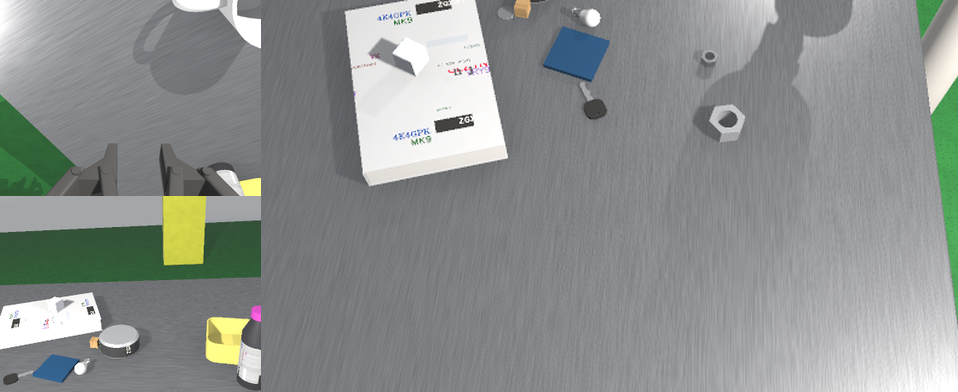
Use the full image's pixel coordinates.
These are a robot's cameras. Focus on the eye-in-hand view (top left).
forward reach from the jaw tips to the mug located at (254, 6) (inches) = 6.6
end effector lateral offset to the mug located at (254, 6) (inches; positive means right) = +4.9
